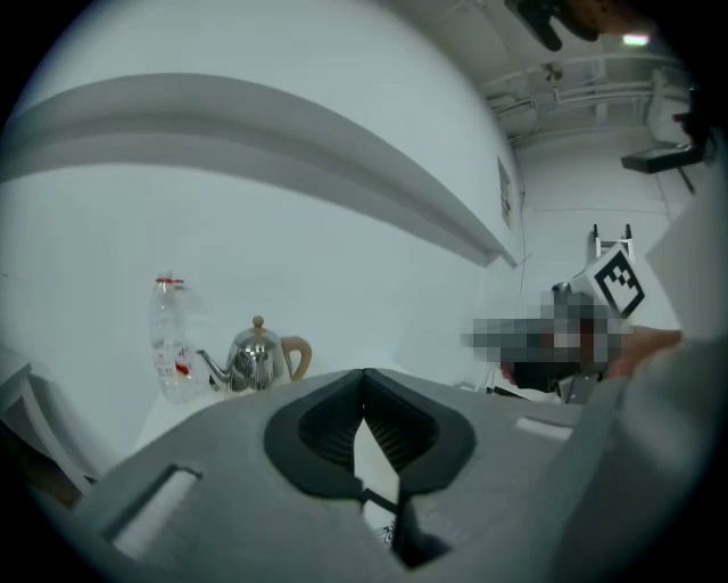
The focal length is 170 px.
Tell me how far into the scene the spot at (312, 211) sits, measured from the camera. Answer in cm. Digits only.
45.5
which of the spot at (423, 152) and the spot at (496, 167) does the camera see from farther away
spot at (496, 167)
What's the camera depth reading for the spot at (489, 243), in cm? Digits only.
101.2
